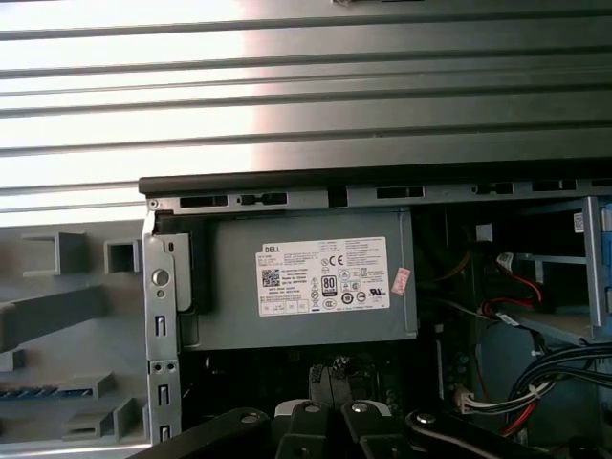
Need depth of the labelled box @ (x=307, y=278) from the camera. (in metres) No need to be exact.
About 0.22 metres.
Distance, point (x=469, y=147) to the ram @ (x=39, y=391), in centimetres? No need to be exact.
It's about 49 centimetres.
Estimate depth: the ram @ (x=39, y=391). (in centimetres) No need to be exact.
The ram @ (x=39, y=391) sits about 36 centimetres away.
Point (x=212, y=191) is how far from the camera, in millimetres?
About 214 millimetres from the camera.
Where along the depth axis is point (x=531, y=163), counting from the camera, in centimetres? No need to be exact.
I'd estimate 22 centimetres.
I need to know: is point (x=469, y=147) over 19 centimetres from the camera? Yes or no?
Yes
